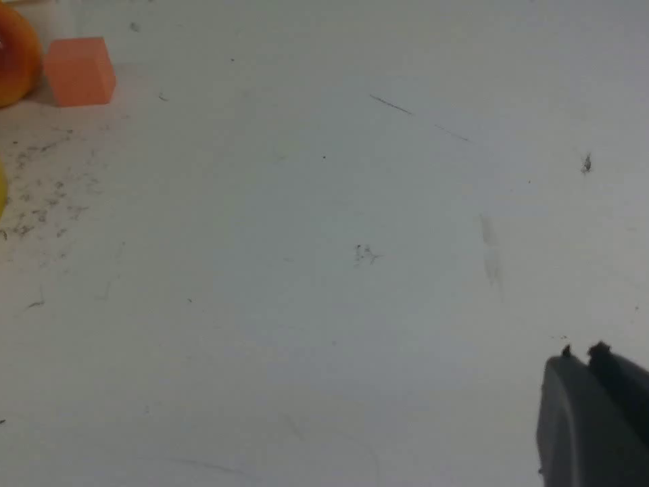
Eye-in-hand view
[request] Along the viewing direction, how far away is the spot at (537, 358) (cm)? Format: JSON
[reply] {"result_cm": 26.3}
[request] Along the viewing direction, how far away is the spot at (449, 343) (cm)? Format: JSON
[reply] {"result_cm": 27.1}
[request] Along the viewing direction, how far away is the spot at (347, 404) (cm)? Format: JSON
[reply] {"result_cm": 25.2}
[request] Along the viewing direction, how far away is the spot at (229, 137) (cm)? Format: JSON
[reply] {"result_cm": 40.2}
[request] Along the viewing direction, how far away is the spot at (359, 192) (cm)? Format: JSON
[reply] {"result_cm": 35.2}
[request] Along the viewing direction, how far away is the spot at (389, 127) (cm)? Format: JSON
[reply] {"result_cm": 39.9}
